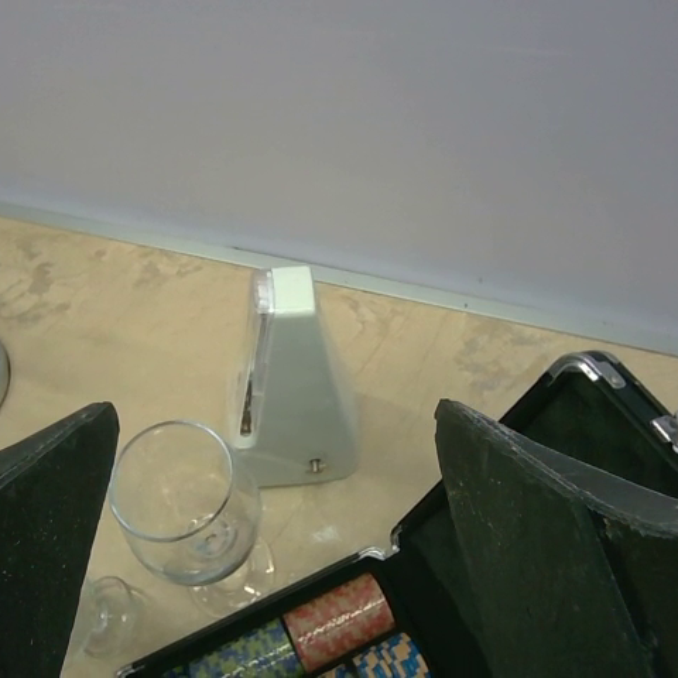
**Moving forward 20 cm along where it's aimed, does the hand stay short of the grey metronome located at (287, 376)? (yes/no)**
no

